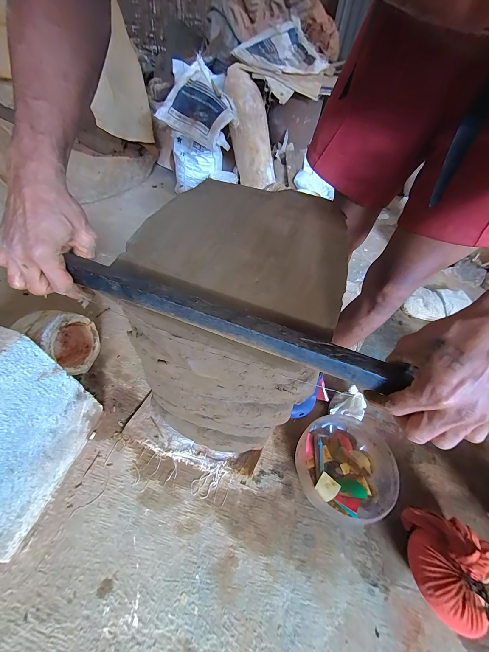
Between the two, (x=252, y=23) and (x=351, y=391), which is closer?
(x=351, y=391)

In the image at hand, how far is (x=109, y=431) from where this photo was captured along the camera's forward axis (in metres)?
0.76

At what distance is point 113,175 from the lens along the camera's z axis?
5.254 ft

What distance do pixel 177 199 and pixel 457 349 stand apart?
1.575 ft

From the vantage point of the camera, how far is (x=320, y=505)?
58.8cm

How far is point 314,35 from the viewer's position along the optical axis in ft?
5.92

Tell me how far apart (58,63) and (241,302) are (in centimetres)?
31.4

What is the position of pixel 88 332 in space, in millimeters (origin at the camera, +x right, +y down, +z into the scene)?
(-545, 22, 873)

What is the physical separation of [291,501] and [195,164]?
1.74 meters

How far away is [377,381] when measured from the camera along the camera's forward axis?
26.1cm

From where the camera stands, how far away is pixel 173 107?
142.4cm

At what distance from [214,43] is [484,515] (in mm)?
2723

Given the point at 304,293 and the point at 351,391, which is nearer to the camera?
the point at 304,293

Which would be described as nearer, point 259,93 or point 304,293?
point 304,293

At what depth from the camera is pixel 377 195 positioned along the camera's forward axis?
49.7cm

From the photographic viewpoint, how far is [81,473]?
2.235 feet

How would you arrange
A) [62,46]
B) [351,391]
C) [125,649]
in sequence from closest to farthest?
1. [62,46]
2. [125,649]
3. [351,391]

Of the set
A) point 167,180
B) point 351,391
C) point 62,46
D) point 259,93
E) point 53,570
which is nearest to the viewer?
point 62,46

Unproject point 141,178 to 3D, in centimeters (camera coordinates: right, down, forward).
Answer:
(-74.3, -106.4, 179.8)

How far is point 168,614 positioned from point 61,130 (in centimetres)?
86.7

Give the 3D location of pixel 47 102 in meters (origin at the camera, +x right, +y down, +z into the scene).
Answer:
(-0.205, -0.232, 0.259)

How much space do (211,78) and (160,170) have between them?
64.3cm

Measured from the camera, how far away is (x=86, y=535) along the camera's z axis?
0.60 meters
